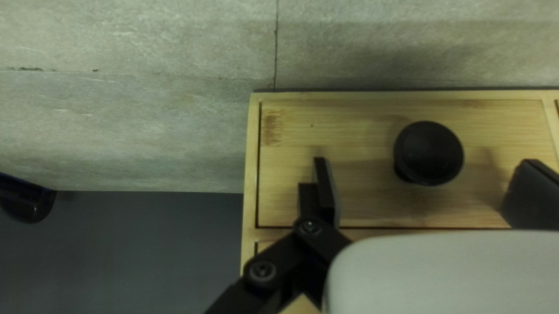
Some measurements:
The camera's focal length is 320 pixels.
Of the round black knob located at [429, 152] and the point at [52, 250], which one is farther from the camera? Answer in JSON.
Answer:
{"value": "point at [52, 250]"}
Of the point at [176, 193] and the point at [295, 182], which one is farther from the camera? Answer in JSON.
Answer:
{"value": "point at [176, 193]"}
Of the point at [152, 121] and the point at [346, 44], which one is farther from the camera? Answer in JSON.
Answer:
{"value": "point at [152, 121]"}
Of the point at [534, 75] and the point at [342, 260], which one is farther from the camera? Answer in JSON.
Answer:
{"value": "point at [534, 75]"}
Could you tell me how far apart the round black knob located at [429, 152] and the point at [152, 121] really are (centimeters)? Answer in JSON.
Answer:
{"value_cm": 18.5}
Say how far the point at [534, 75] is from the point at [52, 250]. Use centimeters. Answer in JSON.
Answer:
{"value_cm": 57.5}
